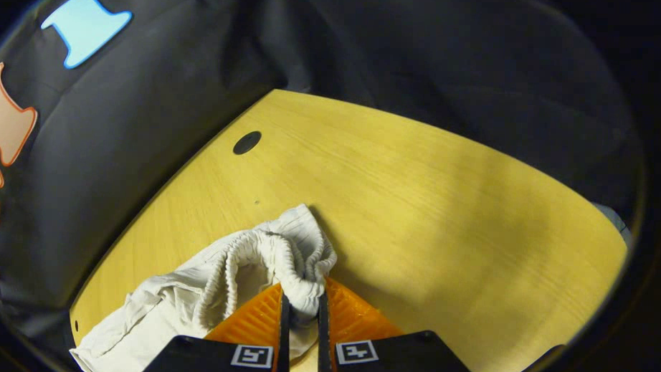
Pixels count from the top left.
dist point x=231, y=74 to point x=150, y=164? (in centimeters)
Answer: 26.2 centimeters
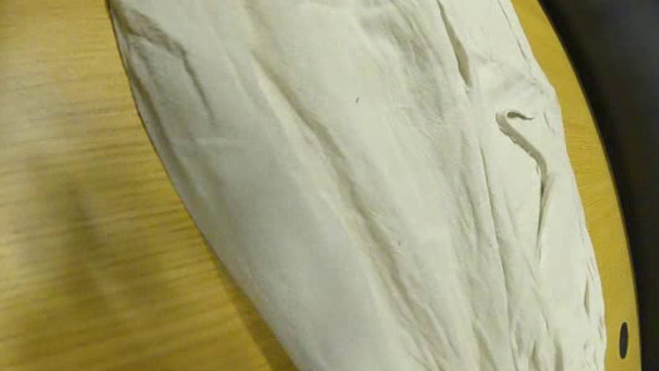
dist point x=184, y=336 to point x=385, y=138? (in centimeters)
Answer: 12.1 centimeters
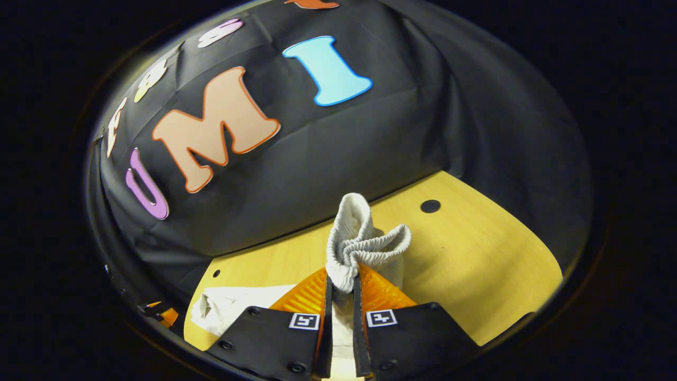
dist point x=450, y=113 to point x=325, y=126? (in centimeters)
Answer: 39.5 centimeters
